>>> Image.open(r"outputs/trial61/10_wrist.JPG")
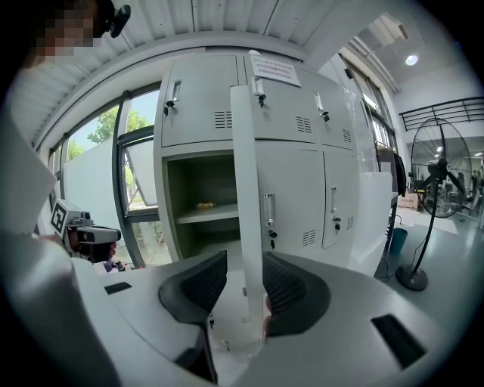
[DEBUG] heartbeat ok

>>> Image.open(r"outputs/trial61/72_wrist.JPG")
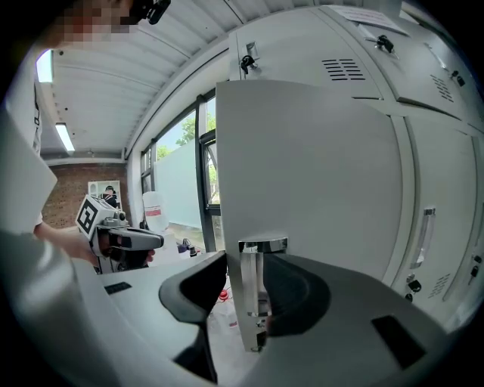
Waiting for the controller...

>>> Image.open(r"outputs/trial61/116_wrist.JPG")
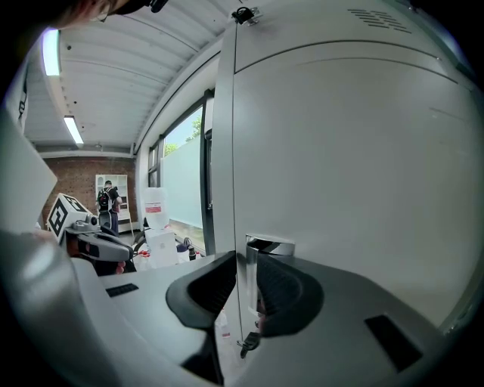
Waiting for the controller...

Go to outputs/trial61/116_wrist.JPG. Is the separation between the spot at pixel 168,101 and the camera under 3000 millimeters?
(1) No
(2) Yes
2
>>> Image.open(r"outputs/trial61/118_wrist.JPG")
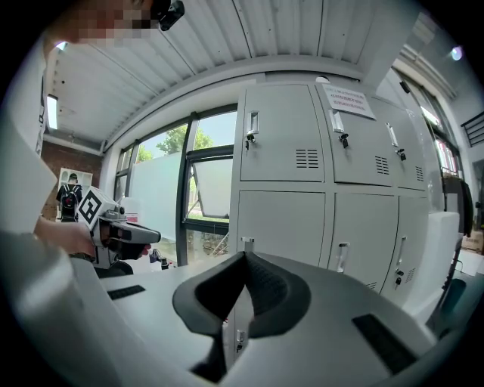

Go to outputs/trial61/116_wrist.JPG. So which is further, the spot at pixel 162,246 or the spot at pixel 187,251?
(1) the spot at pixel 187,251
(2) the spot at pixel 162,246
1
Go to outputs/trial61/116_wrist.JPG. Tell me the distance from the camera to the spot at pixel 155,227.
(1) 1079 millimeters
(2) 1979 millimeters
1
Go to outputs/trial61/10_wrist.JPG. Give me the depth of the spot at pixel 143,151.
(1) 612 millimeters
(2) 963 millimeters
2
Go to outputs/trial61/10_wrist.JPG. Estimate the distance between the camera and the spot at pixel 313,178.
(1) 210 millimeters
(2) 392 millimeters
2
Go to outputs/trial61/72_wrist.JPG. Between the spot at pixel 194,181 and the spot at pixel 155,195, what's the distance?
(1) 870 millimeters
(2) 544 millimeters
2
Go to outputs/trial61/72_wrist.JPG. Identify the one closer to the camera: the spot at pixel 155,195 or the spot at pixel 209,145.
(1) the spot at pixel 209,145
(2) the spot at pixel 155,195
2
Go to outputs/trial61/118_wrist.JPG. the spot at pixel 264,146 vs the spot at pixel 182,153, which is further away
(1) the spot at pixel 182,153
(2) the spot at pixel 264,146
1
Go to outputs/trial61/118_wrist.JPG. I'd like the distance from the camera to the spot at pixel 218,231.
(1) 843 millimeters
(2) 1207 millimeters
2
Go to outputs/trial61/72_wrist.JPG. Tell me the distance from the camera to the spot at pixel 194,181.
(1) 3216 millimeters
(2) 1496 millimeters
2
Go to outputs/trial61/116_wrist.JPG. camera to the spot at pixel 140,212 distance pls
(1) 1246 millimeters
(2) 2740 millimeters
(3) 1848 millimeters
2
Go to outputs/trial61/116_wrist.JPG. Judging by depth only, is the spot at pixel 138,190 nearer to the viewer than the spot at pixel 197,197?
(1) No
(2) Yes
1
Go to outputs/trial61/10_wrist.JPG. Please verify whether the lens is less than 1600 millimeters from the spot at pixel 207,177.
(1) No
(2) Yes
2
